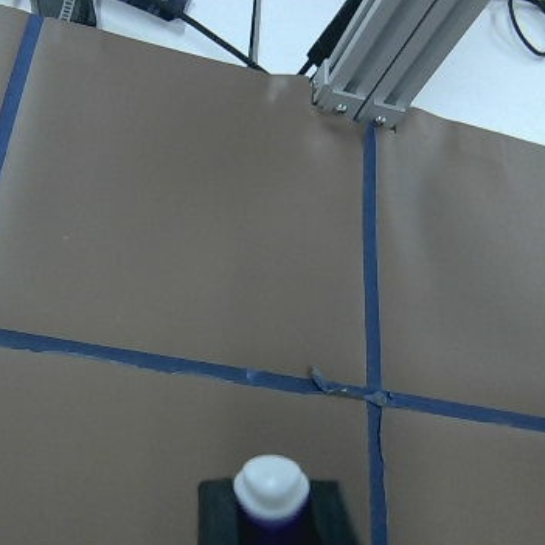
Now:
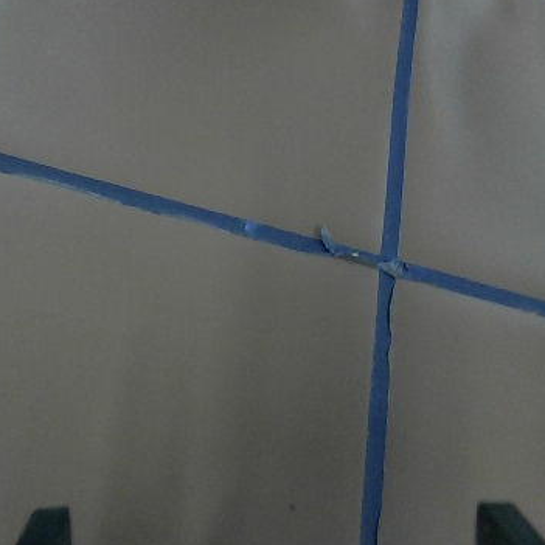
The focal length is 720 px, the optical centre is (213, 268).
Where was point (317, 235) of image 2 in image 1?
[309, 375]
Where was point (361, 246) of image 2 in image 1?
[348, 381]
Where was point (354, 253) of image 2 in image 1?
[343, 389]
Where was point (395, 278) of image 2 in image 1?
[381, 407]
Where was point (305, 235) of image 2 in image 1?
[299, 377]
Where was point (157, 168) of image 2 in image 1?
[166, 331]
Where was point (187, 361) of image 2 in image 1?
hidden
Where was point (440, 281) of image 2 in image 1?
[420, 405]
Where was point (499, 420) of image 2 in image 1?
[485, 528]
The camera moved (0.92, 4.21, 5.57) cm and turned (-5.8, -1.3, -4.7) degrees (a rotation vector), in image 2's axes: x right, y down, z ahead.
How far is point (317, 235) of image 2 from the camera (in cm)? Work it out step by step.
In image 1: (309, 375)
Lens distortion: small
Without the rotation = (309, 375) rotated by (5.8, 1.3, 4.7) degrees = (319, 310)
Parallax in y = 310 - 235 = 75 px
Pixels from centre = 310 - 268 = 42 px
Depth = (focal length · move down - pixels from centre · move ahead) / parallax = (720 · 4.21 - 42 · 5.57) / 75 = (3031.2 - 233.94) / 75 = 2797.26 / 75 = 37.3 cm
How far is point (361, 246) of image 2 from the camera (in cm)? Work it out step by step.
In image 1: (348, 381)
Lens distortion: small
Without the rotation = (348, 381) rotated by (5.8, 1.3, 4.7) degrees = (357, 319)
Parallax in y = 319 - 246 = 73 px
Pixels from centre = 319 - 268 = 51 px
Depth = (focal length · move down - pixels from centre · move ahead) / parallax = (720 · 4.21 - 51 · 5.57) / 73 = (3031.2 - 284.07) / 73 = 2747.13 / 73 = 37.6 cm
